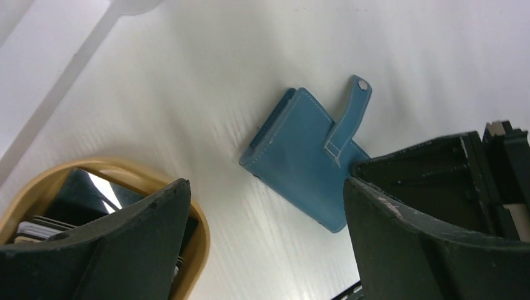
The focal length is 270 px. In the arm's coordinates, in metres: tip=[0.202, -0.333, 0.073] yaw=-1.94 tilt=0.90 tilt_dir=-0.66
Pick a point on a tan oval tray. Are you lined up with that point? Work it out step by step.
Tan oval tray: at (133, 175)
Where the gripper would land if lowered straight down: (238, 172)
Error right in the image ≈ -0.073 m
Error up in the image ≈ 0.003 m
Image right, in the arm's axes = (cos(yaw), sin(yaw)) = (cos(-1.94), sin(-1.94)) = (-0.361, -0.933)
Image up, in the arm's axes = (-sin(yaw), cos(yaw)) = (0.933, -0.361)
Move = error right × image right + error up × image up = -0.073 × (-0.361, -0.933) + 0.003 × (0.933, -0.361) = (0.029, 0.067) m
New position = tip + move = (0.202, -0.333) + (0.029, 0.067) = (0.231, -0.266) m
Distance to move = √(0.029² + 0.067²) = 0.073 m
Lined up (within 0.02 m)? 0.073 ≥ 0.02, so no
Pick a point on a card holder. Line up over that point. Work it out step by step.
Card holder: at (302, 151)
Where the gripper would land if lowered straight down: (238, 172)
Error right in the image ≈ 0.044 m
Error up in the image ≈ 0.016 m
Image right, in the arm's axes = (cos(yaw), sin(yaw)) = (cos(-1.94), sin(-1.94)) = (-0.361, -0.933)
Image up, in the arm's axes = (-sin(yaw), cos(yaw)) = (0.933, -0.361)
Move = error right × image right + error up × image up = 0.044 × (-0.361, -0.933) + 0.016 × (0.933, -0.361) = (-0.001, -0.047) m
New position = tip + move = (0.202, -0.333) + (-0.001, -0.047) = (0.201, -0.380) m
Distance to move = √((-0.001)² + (-0.047)²) = 0.047 m
Lined up before the move (within 0.02 m)? 0.047 ≥ 0.02, so no
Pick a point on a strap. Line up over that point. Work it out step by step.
Strap: at (343, 131)
Where the gripper would land if lowered straight down: (238, 172)
Error right in the image ≈ 0.079 m
Error up in the image ≈ 0.032 m
Image right, in the arm's axes = (cos(yaw), sin(yaw)) = (cos(-1.94), sin(-1.94)) = (-0.361, -0.933)
Image up, in the arm's axes = (-sin(yaw), cos(yaw)) = (0.933, -0.361)
Move = error right × image right + error up × image up = 0.079 × (-0.361, -0.933) + 0.032 × (0.933, -0.361) = (0.001, -0.085) m
New position = tip + move = (0.202, -0.333) + (0.001, -0.085) = (0.203, -0.418) m
Distance to move = √(0.001² + (-0.085)²) = 0.085 m
Lined up before the move (within 0.02 m)? 0.085 ≥ 0.02, so no
